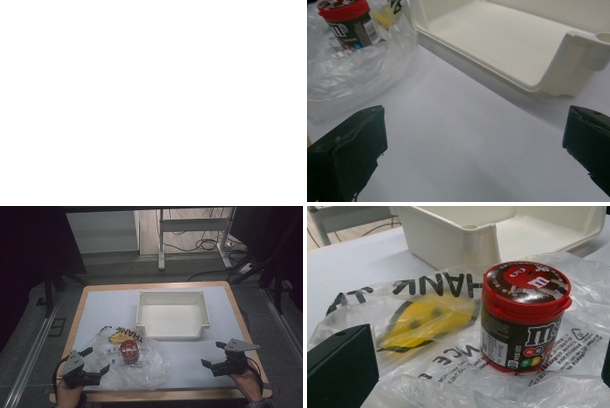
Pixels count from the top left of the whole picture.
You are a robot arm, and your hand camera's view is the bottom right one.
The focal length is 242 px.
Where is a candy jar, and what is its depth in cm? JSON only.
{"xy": [524, 315], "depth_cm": 16.4}
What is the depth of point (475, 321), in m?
0.257
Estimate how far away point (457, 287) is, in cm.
25.0
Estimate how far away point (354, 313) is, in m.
0.202
